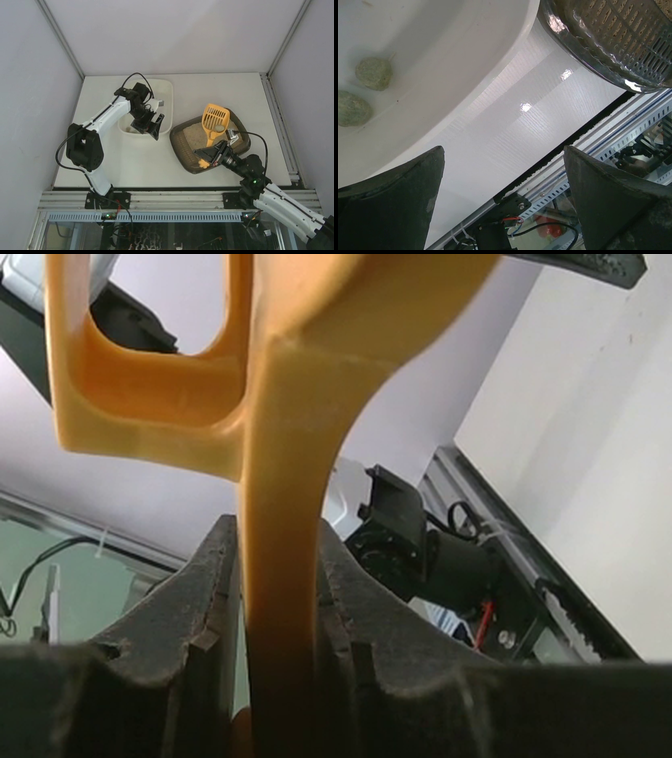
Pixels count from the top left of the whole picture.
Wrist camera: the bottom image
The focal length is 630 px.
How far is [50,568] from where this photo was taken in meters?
0.80

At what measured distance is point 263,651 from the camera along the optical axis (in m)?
0.09

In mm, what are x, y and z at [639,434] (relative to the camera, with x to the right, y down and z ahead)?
(211, -50, 455)

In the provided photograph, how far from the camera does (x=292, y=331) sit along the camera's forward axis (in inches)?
2.66

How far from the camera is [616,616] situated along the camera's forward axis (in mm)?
412

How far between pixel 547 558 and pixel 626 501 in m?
0.09

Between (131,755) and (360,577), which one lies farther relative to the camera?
(360,577)

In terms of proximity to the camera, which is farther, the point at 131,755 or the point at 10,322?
the point at 10,322

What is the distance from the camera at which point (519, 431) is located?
0.64 metres

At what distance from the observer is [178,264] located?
74.0cm

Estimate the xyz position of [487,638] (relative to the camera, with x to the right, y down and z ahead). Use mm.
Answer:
(122, 107, 535)

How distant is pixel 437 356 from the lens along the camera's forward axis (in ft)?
2.65

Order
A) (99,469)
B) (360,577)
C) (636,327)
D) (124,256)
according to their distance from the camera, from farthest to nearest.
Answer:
(99,469) → (124,256) → (636,327) → (360,577)

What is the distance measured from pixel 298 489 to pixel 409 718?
4.1cm

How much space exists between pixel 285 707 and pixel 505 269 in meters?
0.77

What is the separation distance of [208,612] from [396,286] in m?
0.06

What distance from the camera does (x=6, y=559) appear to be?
85.9 centimetres

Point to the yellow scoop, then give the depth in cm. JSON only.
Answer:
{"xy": [285, 473], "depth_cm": 8.1}
